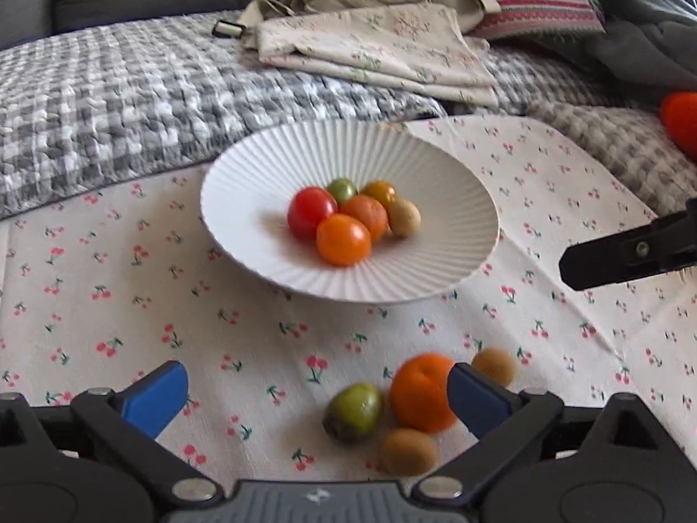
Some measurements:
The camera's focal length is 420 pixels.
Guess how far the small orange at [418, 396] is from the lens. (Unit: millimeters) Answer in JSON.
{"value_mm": 198}
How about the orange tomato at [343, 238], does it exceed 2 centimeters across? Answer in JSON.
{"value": true}
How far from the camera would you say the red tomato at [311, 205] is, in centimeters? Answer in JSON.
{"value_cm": 28.7}
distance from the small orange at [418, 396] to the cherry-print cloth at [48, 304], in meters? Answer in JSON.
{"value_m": 0.251}
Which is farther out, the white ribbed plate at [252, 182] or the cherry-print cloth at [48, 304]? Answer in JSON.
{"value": "white ribbed plate"}
